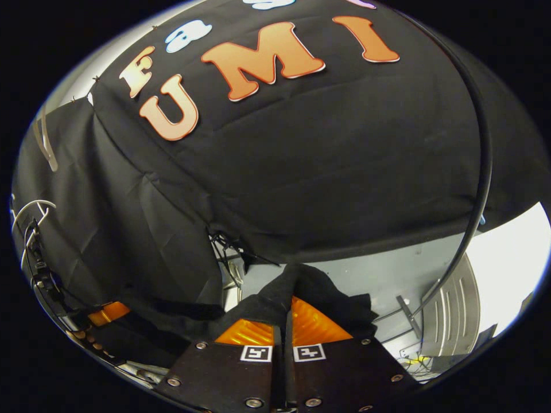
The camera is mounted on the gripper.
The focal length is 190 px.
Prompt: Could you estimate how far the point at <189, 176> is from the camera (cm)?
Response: Close to 93.4 cm.

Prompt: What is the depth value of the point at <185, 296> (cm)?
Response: It's roughly 90.0 cm from the lens.

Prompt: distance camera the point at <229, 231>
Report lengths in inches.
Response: Maybe 44.6 in.

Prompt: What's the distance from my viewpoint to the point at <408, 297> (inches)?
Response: Its depth is about 28.2 in.

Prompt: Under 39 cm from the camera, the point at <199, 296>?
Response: no

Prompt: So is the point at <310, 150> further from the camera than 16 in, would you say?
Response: yes

